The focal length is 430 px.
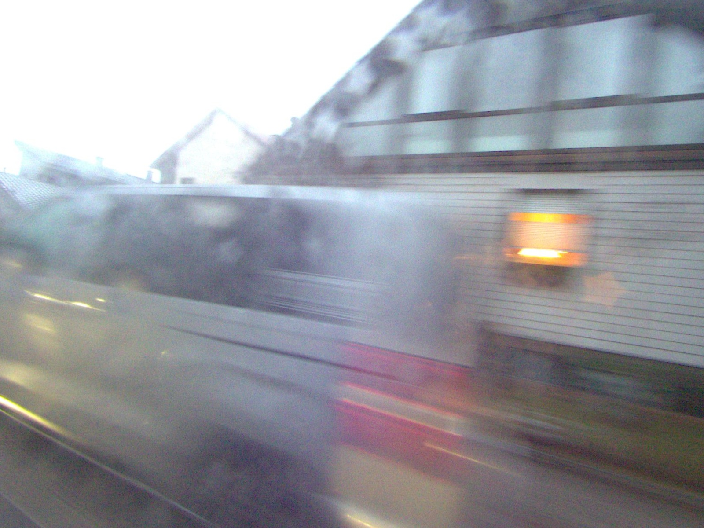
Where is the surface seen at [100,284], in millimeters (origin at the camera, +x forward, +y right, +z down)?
(2423, -1460, 115)

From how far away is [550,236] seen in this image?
294 inches

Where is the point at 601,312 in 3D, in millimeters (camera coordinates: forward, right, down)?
(6817, 3760, 708)

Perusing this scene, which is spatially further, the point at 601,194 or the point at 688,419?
the point at 601,194

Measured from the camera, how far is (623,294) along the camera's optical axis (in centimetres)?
670

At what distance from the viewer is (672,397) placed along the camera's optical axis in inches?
245

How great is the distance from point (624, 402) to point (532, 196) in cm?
364

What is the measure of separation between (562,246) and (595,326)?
1.33m

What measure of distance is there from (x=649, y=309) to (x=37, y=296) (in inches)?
292

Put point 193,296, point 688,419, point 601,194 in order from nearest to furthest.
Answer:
point 193,296
point 688,419
point 601,194

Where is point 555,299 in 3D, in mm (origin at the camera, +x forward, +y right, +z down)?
(7107, 3223, 551)

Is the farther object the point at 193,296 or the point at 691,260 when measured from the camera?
the point at 691,260

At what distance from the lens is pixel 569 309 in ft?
23.0

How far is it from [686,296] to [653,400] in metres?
2.01

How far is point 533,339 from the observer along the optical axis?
283 inches

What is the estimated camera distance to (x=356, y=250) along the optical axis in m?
1.78

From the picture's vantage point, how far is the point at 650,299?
21.5 feet

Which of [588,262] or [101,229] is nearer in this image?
[101,229]

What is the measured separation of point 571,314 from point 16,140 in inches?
362

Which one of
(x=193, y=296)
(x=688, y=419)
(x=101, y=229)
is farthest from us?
(x=688, y=419)

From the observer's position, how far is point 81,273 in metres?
2.55

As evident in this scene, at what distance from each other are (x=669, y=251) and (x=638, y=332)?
1193 millimetres

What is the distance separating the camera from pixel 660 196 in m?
6.63
